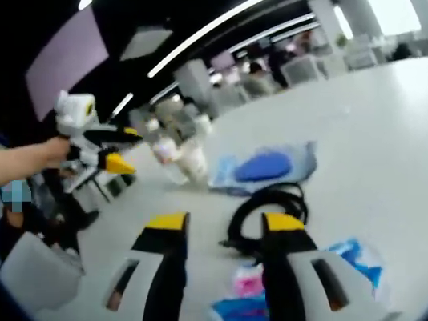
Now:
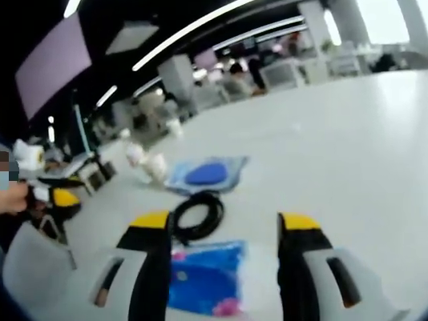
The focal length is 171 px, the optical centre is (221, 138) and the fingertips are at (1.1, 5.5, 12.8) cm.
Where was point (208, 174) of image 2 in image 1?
[266, 166]
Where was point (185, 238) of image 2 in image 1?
[251, 248]
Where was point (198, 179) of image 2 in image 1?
[254, 174]
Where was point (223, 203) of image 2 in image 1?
[302, 199]
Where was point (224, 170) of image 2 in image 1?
[285, 159]
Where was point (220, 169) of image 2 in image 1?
[280, 158]
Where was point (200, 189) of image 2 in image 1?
[261, 185]
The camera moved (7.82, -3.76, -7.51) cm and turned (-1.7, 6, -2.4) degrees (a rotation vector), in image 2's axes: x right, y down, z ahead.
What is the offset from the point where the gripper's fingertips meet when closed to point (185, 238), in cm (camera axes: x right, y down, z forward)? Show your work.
Match in image 1: (251, 248)
Lens distortion: too large to triangulate
Depth by eye ≈ 23.2 cm
Right of the camera ≈ -5.7 cm
Down from the camera ≈ 15.7 cm
From the fingertips = (right, down, depth) - fingertips = (-5.7, 15.7, 23.2) - (1.1, 5.5, 12.8) = (-6.8, 10.2, 10.4) cm
If I closed now, would that point be between the fingertips? no
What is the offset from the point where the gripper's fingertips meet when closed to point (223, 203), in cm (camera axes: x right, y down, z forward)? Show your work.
Match in image 1: (302, 199)
Lens distortion: too large to triangulate
Depth by eye ≈ 28.4 cm
Right of the camera ≈ 0.3 cm
Down from the camera ≈ 11.4 cm
From the fingertips = (right, down, depth) - fingertips = (0.3, 11.4, 28.4) - (1.1, 5.5, 12.8) = (-0.8, 5.9, 15.6) cm
If I closed now, would that point be between the fingertips? no
